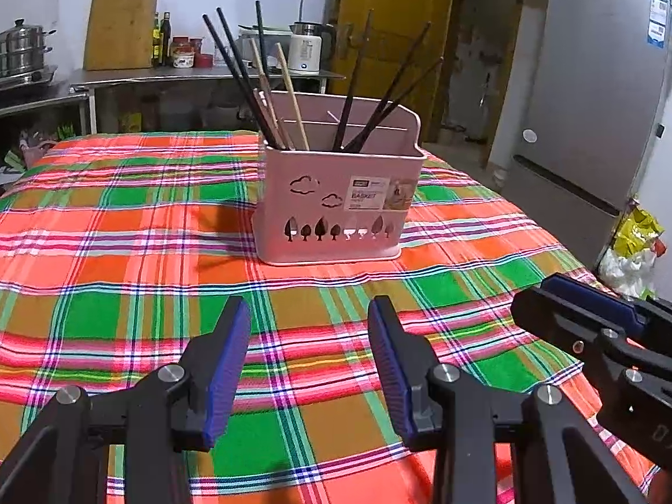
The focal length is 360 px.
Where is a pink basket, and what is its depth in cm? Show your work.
Pixel: (323, 206)
Opposite edges: (259, 175), (413, 192)
Size in the image = sqrt((413 - 259)^2 + (192 - 175)^2) = 155 px
True size: about 14.3 cm
Depth = focal length * true size / size in the image = 360 * 14.3 / 155 = 33.2 cm
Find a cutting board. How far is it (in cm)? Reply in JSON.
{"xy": [121, 21], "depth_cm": 127.8}
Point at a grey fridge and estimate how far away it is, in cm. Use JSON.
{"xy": [593, 117], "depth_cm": 89.0}
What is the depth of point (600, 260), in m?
1.025
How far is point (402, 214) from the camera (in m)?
0.339
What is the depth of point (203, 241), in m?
0.335
